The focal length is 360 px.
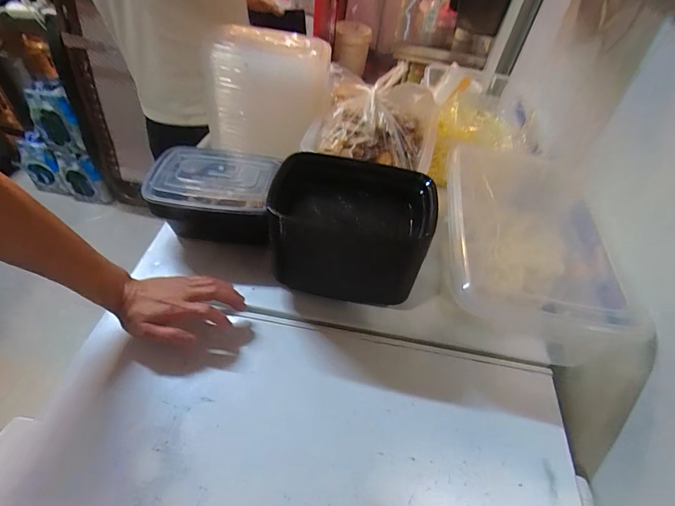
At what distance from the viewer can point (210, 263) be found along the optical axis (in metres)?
0.646

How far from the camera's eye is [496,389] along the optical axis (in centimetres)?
50.4

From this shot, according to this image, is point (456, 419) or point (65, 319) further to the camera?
point (65, 319)

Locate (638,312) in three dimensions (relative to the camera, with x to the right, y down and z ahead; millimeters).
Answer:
(405, 80, 491)

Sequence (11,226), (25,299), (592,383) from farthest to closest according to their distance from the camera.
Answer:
(25,299) → (592,383) → (11,226)

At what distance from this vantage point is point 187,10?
27.64 inches

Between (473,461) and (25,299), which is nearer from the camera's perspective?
(473,461)

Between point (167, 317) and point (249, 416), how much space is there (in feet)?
0.531

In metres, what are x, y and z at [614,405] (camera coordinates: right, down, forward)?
(0.375, 0.207, 0.492)

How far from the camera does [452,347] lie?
0.542m

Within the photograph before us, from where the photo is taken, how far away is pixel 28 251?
379 mm

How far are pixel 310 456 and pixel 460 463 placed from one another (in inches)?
6.98

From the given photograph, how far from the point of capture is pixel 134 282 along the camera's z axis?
49.2 centimetres

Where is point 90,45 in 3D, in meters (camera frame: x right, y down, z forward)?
(-0.951, -0.797, 1.415)

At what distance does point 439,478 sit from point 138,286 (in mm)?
445

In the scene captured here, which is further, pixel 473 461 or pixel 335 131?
pixel 335 131

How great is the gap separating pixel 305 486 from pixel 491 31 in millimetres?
2264

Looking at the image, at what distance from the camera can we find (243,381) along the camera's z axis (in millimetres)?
472

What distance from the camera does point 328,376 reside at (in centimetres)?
49.1

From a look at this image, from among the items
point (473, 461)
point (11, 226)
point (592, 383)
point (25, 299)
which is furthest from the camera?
point (25, 299)

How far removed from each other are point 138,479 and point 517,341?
0.520 metres

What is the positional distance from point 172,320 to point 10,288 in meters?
1.613

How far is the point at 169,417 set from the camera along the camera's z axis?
43.1 cm
